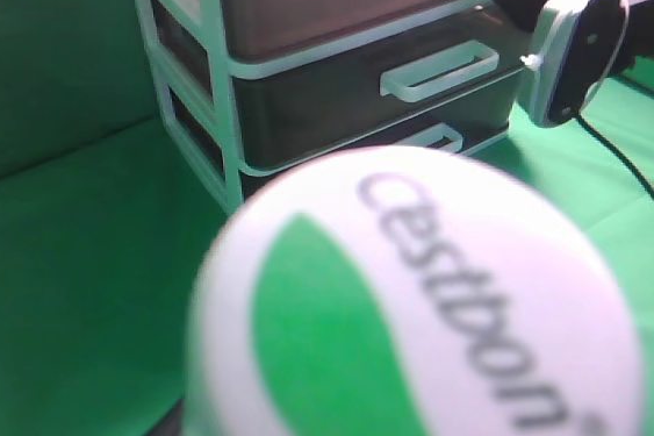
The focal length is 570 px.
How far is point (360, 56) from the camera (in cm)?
43.8
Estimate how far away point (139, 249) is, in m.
0.550
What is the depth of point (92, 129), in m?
0.627
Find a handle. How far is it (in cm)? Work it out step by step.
Position in the image: (445, 70)
Endpoints: (381, 94), (496, 51)
Span in the image = sqrt((496 - 381)^2 + (94 - 51)^2) = 123 px
Actual span: about 10.7 cm
Depth = focal length * actual span / span in the image = 570 * 10.7 / 123 = 49.6 cm
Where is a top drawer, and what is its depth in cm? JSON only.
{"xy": [270, 23], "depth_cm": 37.6}
